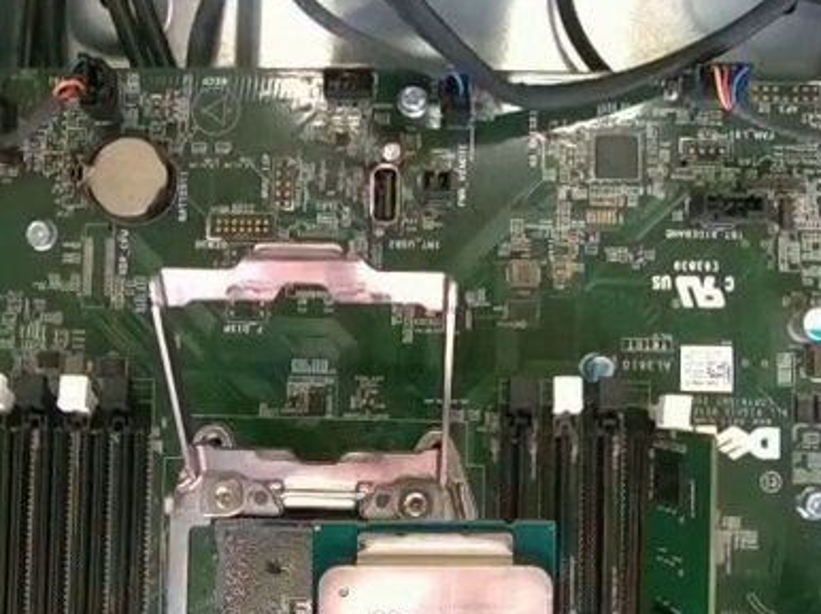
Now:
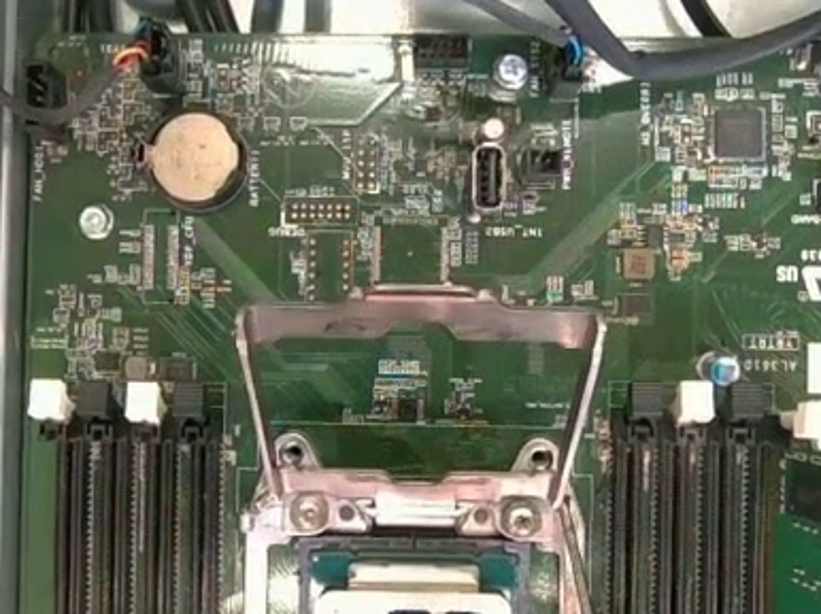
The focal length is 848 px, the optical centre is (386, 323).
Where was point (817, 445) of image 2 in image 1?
[673, 433]
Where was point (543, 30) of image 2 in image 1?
[438, 65]
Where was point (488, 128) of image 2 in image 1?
[386, 151]
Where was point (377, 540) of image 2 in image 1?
[287, 522]
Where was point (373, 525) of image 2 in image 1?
[283, 508]
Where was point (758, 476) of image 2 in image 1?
[633, 466]
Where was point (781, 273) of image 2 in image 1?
[656, 281]
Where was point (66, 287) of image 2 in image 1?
[14, 293]
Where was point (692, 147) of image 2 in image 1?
[575, 169]
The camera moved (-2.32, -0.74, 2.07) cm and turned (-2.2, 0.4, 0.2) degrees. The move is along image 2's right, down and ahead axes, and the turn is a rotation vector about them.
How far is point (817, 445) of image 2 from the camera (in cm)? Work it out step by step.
Match in image 1: (673, 433)
Lens distortion: small
Without the rotation = (673, 433) rotated by (2.2, -0.4, -0.2) degrees = (666, 399)
Shift in x = 666 − 817 = -151 px
Pixels from centre = 666 − 386 = 280 px
Depth = (focal length × move right − pixels from centre × move ahead) / shift = (848 × (-2.32) − 280 × 2.07) / (-151) = (-1967.36 − 579.6) / (-151) = -2546.96 / (-151) = 16.9 cm
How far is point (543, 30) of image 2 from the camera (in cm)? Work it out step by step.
Match in image 1: (438, 65)
Lens distortion: small
Without the rotation = (438, 65) rotated by (2.2, -0.4, -0.2) degrees = (432, 29)
Shift in x = 432 − 543 = -111 px
Pixels from centre = 432 − 386 = 46 px
Depth = (focal length × move right − pixels from centre × move ahead) / shift = (848 × (-2.32) − 46 × 2.07) / (-111) = (-1967.36 − 95.22) / (-111) = -2062.58 / (-111) = 18.6 cm
